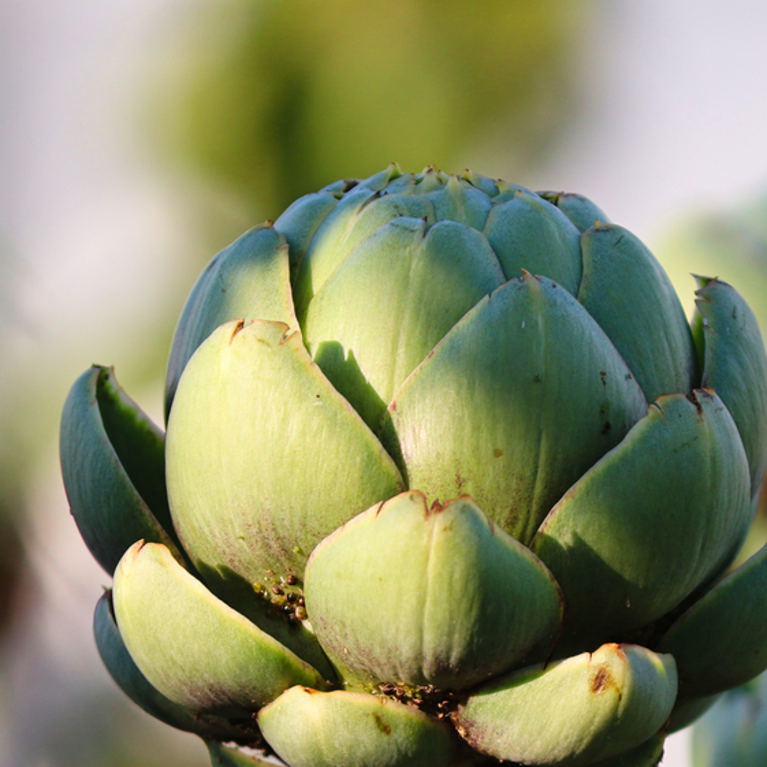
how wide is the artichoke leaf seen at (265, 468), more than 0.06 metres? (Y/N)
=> N.
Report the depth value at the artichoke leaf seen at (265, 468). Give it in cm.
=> 28.8 centimetres.
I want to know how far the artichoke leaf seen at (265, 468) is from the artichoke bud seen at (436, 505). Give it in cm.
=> 2.5 centimetres.
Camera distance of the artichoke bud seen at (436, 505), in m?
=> 0.280 metres.
